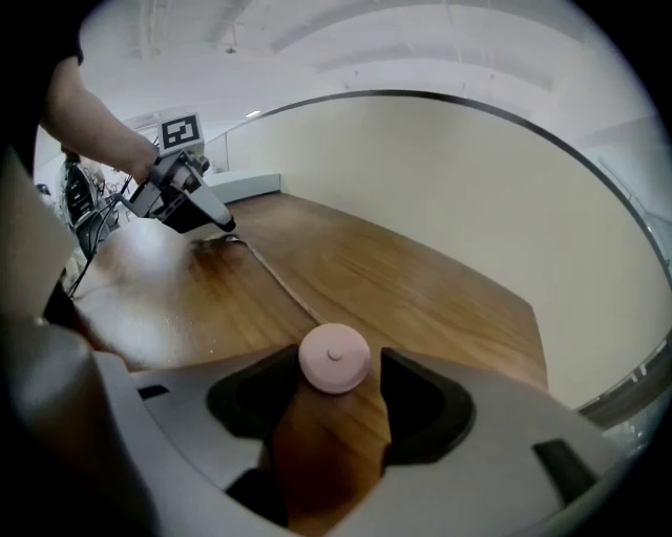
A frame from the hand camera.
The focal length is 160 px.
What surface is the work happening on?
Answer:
A brown wood-grain tabletop.
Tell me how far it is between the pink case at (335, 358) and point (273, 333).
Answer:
62 mm
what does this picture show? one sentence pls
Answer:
A fisheye view of two grippers over a wooden table, the near one holding a round pink item and the far one at the other end of a thin strip or cord stretching from it.
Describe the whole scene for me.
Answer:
A gripper with black fingers holds a round pink object with a small raised centre, and a thin strip or cord runs from it across a wooden tabletop. At the other end, a person's arm is working a second handheld gripper that has a black-and-white square marker on it. A pale partition stands along the right side of the table, under a white ceiling.
